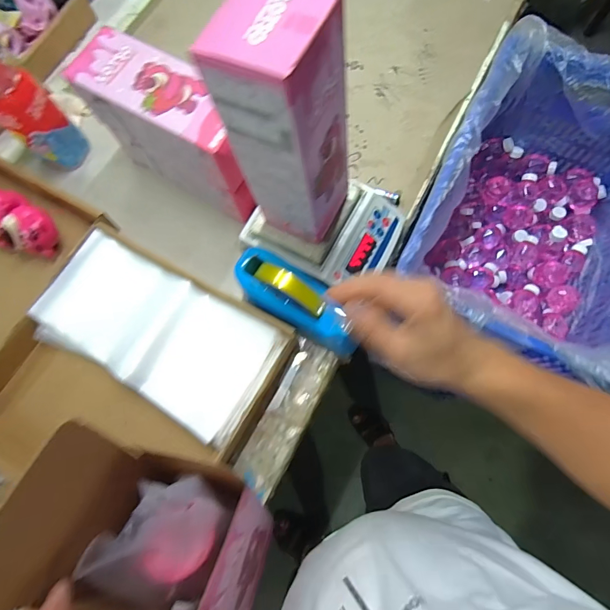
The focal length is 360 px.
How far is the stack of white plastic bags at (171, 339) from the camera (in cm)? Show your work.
Edge pixels: (58, 274), (256, 395)
True span ≈ 37.2 cm
Apparent span = √((256 − 58)² + (395 − 274)²) = 232 px
Depth = focal length × true span ÷ apparent span = 360 × 37.2 ÷ 232 = 57.7 cm
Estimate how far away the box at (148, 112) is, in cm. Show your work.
Edge pixels: (95, 33), (248, 218)
True span ≈ 38.5 cm
Apparent span = √((248 − 95)² + (218 − 33)²) = 240 px
Depth = focal length × true span ÷ apparent span = 360 × 38.5 ÷ 240 = 57.8 cm
